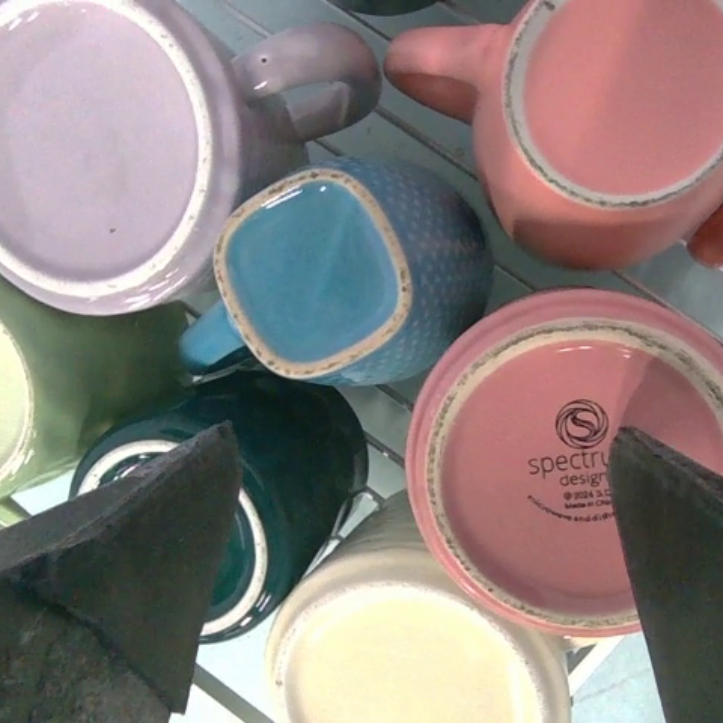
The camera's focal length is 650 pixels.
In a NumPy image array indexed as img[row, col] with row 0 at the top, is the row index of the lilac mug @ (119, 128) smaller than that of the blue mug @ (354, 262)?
Yes

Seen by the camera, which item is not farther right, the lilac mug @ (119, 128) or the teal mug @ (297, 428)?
The lilac mug

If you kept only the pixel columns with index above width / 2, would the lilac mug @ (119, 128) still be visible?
No

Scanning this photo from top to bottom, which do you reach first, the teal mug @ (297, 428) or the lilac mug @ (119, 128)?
The lilac mug

